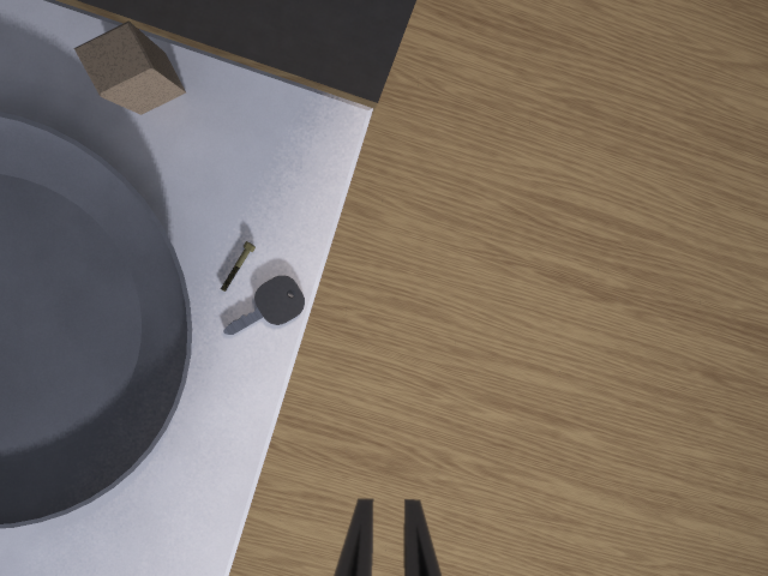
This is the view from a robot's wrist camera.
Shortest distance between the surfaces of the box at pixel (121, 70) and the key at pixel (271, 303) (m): 0.092 m
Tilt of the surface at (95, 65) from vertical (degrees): 90 degrees
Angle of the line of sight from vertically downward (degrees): 9 degrees
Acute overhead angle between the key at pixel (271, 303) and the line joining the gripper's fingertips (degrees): 30 degrees
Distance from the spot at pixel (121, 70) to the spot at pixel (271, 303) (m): 0.116 m
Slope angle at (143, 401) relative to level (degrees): 24 degrees
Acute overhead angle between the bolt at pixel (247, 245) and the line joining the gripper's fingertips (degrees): 58 degrees
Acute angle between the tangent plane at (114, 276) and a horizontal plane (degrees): 0 degrees
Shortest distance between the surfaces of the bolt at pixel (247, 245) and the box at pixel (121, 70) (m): 0.071 m
